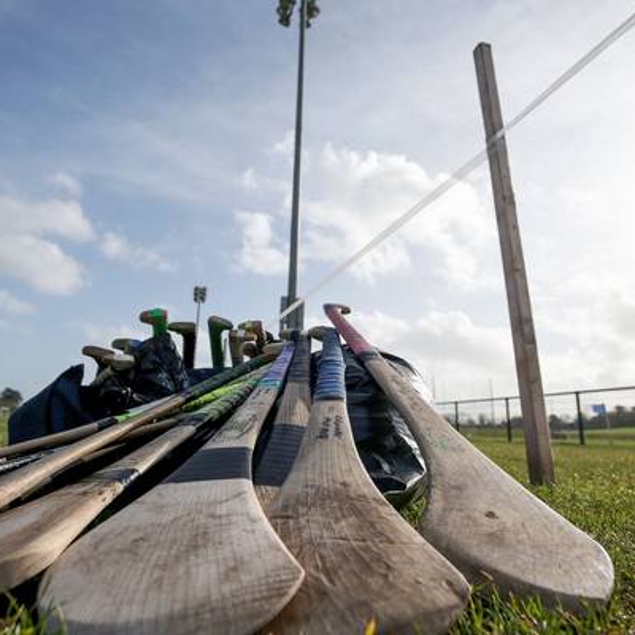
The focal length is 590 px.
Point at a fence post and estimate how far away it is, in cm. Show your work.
Pixel: (515, 278)
Opposite edges: (483, 43), (543, 481)
Span in the image = √((543 - 483)² + (481 - 43)²) = 442 px
True span ≈ 105.8 cm
Depth = focal length · true span / span in the image = 590 · 105.8 / 442 = 141.2 cm
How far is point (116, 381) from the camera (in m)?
1.457
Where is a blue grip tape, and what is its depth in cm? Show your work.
Pixel: (330, 369)
Opposite edges: (329, 399), (332, 329)
Span in the image = √((332 - 329)² + (399 - 329)²) = 70 px
True span ≈ 14.4 cm
Depth = focal length · true span / span in the image = 590 · 14.4 / 70 = 121.4 cm
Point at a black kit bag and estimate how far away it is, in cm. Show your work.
Pixel: (100, 392)
Opposite edges: (8, 429), (181, 362)
Span in the image = √((181 - 8)² + (429 - 362)²) = 186 px
True span ≈ 45.2 cm
Depth = focal length · true span / span in the image = 590 · 45.2 / 186 = 143.4 cm
